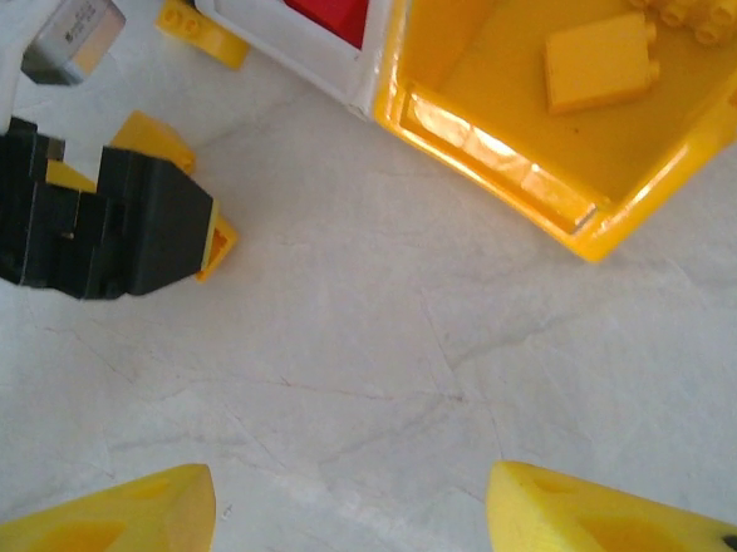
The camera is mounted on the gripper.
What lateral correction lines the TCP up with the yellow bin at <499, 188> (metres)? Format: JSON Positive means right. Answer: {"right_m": 0.065}
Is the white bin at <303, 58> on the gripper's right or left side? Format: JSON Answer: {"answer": "left"}
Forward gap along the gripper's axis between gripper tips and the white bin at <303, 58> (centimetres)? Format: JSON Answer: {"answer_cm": 19.6}
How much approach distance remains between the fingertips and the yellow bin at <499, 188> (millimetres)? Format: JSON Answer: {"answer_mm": 140}
